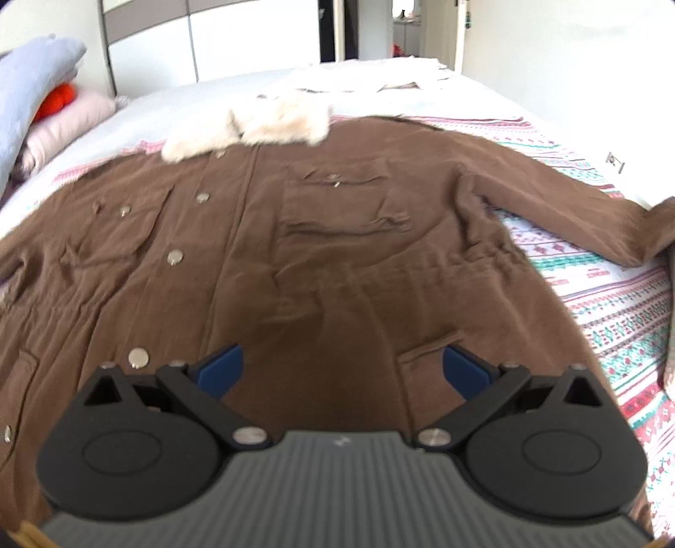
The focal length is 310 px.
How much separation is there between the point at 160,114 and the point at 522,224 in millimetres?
924

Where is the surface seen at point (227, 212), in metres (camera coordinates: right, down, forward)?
(-0.098, -0.054, 0.254)

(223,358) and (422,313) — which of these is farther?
(422,313)

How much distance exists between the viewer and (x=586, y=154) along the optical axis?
1.279 feet

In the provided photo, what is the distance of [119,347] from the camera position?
15.4cm

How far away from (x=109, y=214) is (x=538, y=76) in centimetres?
169.9

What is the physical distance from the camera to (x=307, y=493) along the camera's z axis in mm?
42

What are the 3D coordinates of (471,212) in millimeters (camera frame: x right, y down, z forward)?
(104, -50, 232)

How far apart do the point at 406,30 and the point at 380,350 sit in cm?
432.0

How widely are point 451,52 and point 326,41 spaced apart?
2.674ft

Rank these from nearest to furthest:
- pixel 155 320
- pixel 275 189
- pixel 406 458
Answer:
pixel 406 458 → pixel 155 320 → pixel 275 189

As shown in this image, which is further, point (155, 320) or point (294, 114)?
point (294, 114)

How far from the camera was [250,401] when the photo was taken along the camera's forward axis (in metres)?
0.147

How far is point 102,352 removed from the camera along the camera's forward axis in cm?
14.9

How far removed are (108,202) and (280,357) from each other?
317mm

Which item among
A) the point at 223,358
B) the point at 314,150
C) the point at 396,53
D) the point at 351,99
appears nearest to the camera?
the point at 223,358

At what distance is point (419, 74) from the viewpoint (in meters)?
0.705

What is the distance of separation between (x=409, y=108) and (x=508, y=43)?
4.386ft

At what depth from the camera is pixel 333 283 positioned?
0.641 ft

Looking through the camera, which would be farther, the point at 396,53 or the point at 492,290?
the point at 396,53

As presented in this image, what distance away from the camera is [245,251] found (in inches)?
8.34

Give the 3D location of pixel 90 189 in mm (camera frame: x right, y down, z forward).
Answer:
(-350, -120, 322)

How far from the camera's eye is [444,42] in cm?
162.4
